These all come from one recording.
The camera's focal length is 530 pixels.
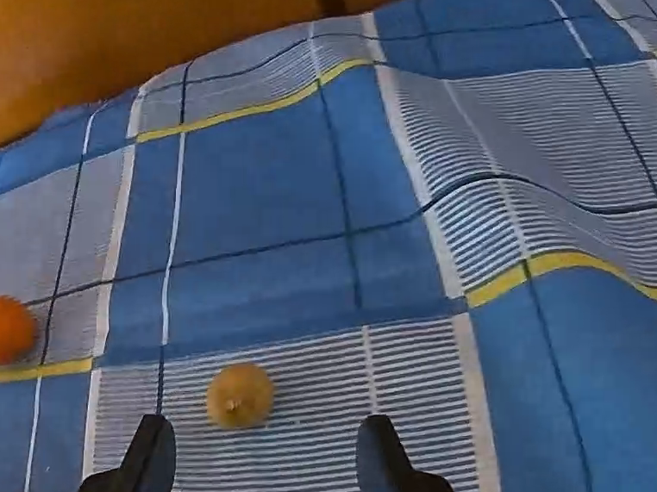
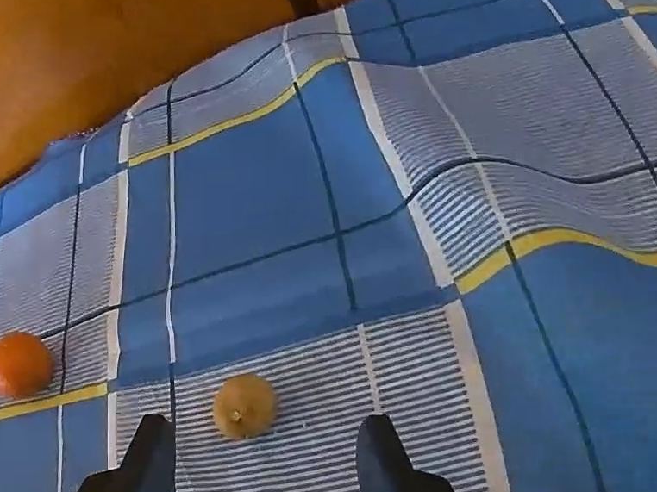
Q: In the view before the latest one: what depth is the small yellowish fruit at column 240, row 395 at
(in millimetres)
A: 198 mm.
